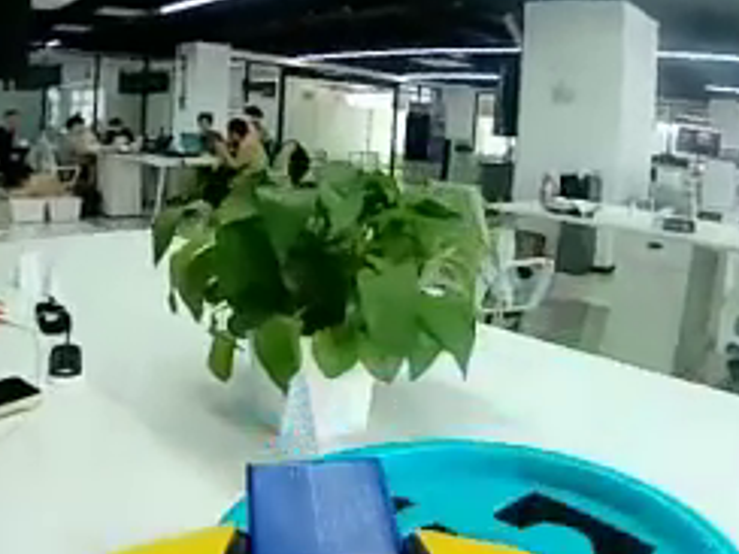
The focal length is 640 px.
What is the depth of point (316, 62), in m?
5.871
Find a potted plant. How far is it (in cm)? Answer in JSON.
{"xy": [343, 273], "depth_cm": 61.1}
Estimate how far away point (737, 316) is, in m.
2.181
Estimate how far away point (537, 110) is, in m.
5.417
